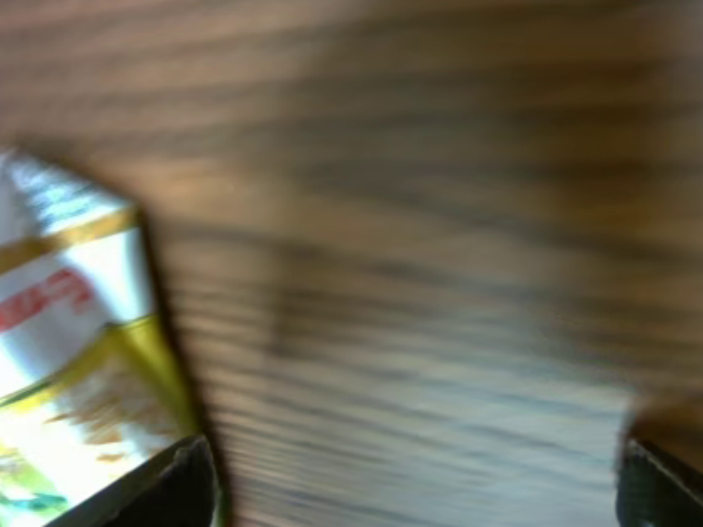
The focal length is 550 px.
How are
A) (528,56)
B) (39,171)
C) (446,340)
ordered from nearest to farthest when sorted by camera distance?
(528,56) < (446,340) < (39,171)

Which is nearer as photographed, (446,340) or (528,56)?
(528,56)

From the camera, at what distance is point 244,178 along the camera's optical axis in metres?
0.10

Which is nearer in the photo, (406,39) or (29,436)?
(406,39)

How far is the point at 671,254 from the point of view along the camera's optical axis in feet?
0.25

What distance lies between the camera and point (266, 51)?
0.09m

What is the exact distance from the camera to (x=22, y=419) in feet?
0.39

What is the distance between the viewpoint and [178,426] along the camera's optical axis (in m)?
0.13

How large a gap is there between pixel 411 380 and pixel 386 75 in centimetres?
5.5

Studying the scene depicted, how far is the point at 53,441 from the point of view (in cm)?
12.0

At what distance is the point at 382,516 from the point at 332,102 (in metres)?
0.09

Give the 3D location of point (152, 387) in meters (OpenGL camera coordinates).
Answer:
(-0.042, -0.027, -0.124)

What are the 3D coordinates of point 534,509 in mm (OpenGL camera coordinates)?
(36, -48, -103)

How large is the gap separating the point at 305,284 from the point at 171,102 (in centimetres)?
4.0

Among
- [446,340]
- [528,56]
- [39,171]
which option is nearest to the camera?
[528,56]

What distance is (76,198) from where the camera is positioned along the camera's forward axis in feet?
0.38

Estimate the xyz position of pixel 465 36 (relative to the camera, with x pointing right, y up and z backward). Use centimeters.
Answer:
(1.7, 3.3, -7.9)

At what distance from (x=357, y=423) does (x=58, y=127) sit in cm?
8.3

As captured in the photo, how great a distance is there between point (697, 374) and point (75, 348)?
0.383 ft

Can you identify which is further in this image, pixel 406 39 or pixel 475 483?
pixel 475 483

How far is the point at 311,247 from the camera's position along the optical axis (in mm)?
101

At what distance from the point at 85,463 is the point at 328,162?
83 mm

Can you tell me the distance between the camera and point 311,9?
0.283ft
